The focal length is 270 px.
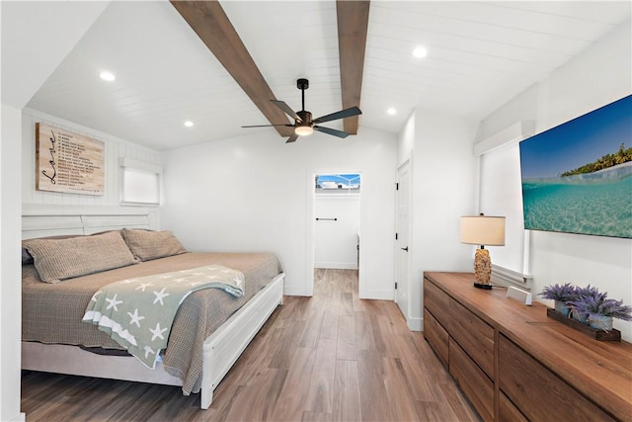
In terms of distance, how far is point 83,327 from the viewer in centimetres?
203

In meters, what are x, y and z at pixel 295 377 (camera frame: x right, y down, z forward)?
(-0.17, 1.36, 2.25)

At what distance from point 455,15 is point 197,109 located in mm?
2820

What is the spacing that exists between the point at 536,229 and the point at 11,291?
3425 mm

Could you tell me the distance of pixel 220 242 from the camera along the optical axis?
4637 millimetres

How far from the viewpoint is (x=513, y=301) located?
1.94m

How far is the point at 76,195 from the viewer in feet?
10.6

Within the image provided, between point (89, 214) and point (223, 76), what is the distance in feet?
7.80

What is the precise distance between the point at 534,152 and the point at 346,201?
473 cm

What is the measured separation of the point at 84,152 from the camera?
10.8 feet

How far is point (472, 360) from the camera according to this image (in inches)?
73.5

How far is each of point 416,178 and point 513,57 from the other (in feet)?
4.67

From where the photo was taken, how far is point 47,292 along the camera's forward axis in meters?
2.10

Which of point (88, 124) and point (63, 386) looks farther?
point (88, 124)

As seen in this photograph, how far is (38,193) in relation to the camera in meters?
2.82

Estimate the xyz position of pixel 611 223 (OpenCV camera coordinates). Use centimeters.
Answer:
(154, 7, 143)

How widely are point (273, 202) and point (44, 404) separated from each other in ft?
10.7

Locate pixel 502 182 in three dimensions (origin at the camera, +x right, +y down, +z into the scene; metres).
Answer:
(1.77, -0.27, 2.61)

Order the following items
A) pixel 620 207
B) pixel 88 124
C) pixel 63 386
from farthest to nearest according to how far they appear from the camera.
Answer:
pixel 88 124 → pixel 63 386 → pixel 620 207

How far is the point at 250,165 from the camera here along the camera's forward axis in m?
4.60

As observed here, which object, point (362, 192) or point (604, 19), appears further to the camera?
point (362, 192)

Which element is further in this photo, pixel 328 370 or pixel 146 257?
pixel 146 257

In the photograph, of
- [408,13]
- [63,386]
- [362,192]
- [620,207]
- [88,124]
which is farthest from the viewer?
[362,192]
